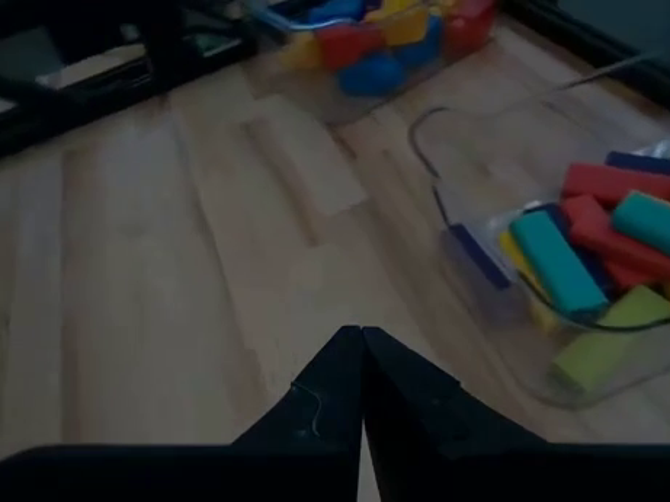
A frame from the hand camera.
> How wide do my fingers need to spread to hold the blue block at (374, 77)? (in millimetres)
Approximately 41 mm
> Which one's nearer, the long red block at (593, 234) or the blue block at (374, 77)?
The long red block
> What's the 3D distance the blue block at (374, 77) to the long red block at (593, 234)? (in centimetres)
Approximately 27.1 cm
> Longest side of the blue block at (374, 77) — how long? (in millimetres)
Approximately 60 mm
